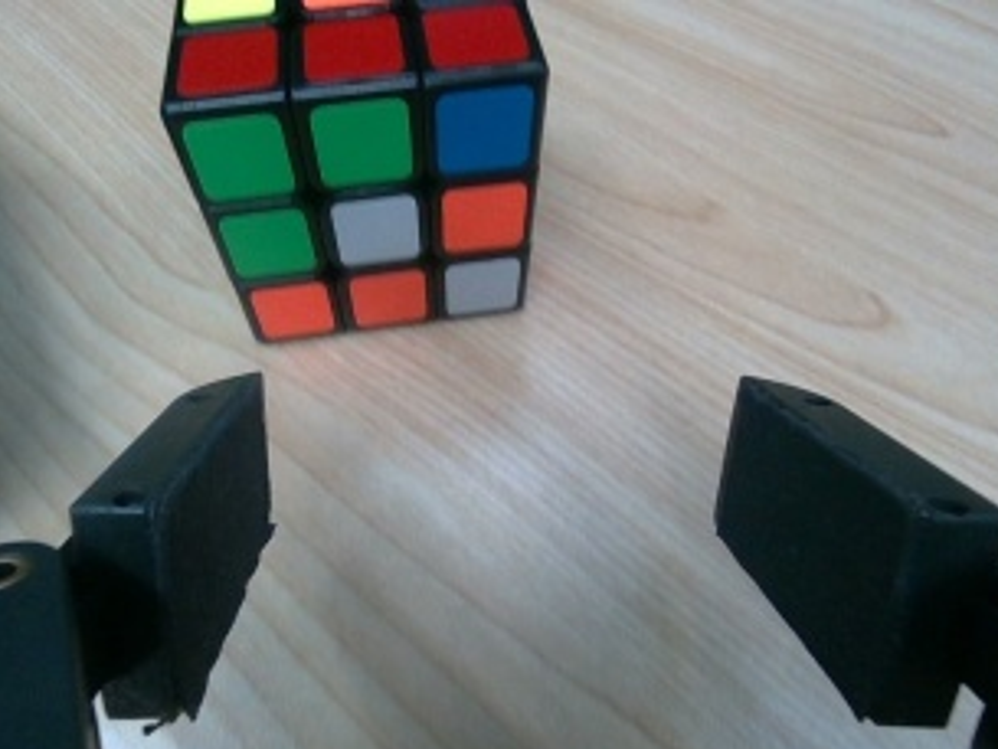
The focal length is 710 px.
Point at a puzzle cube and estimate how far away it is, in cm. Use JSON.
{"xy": [364, 155], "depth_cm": 10.8}
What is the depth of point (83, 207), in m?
0.169
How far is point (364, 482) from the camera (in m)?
0.128
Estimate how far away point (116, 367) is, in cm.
14.4
